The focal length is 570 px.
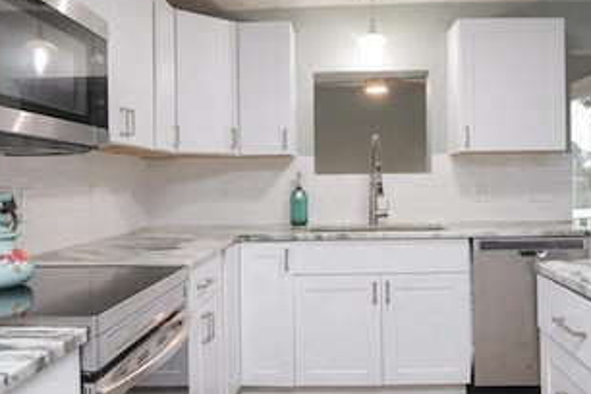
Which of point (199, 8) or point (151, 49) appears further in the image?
point (199, 8)

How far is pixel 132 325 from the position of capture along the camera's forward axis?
1.45 metres

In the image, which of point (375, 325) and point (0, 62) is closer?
point (0, 62)

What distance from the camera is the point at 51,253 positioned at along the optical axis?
2.38 meters

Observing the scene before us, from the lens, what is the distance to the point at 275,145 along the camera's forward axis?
3.36m

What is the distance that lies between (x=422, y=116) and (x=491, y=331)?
1.39 metres

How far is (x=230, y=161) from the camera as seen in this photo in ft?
12.2

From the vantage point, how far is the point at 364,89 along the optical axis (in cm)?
368

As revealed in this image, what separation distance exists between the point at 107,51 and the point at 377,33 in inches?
72.1

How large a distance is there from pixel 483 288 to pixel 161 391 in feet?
6.22

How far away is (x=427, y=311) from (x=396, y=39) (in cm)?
171

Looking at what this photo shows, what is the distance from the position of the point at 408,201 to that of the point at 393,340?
966mm

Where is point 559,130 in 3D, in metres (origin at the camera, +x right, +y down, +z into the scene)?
(1.53, -0.39, 3.22)

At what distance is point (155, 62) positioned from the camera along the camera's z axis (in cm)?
279

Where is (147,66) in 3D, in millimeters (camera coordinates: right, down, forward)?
(-682, -612, 2671)

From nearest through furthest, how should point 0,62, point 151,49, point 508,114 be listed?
point 0,62
point 151,49
point 508,114

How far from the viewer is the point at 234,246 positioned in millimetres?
2960

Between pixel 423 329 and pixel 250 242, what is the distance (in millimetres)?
1017

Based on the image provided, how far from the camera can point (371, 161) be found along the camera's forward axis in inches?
143

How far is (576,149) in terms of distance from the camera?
513 centimetres

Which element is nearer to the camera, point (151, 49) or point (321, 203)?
point (151, 49)

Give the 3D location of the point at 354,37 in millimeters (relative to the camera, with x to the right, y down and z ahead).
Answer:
(385, -1028, 3612)

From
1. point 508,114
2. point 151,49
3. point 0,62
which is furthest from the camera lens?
point 508,114
